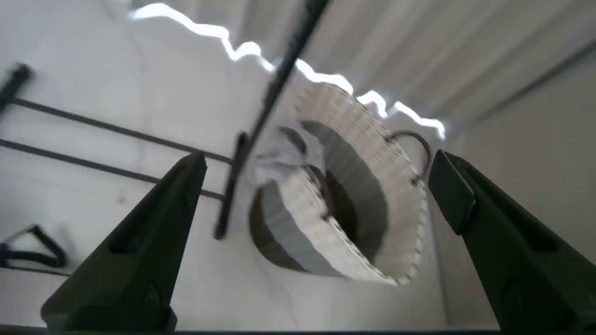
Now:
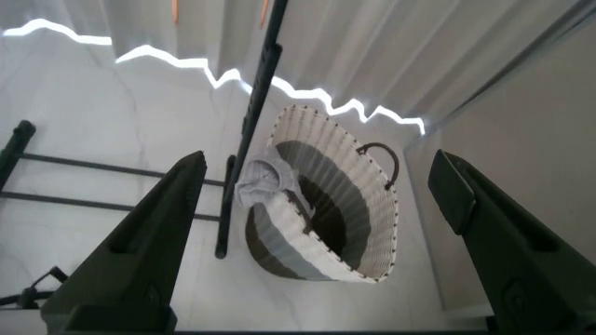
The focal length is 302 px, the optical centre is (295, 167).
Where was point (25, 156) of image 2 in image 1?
[19, 102]
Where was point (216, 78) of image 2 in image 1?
[234, 48]
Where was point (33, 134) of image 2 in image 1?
[28, 79]
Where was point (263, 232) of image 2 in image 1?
[270, 215]
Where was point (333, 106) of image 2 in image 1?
[354, 95]
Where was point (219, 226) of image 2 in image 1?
[221, 205]
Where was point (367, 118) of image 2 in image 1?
[386, 113]
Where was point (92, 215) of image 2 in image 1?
[85, 175]
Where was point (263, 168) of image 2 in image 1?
[286, 139]
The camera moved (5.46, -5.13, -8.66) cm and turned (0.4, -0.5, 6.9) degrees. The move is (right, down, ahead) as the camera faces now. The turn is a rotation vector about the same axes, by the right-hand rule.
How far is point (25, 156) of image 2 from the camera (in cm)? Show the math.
Match in image 1: (19, 102)
Lens distortion: too large to triangulate
Depth ≈ 100.5 cm
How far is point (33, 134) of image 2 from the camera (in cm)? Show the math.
Match in image 1: (28, 79)
Lens distortion: too large to triangulate
Depth ≈ 105.6 cm
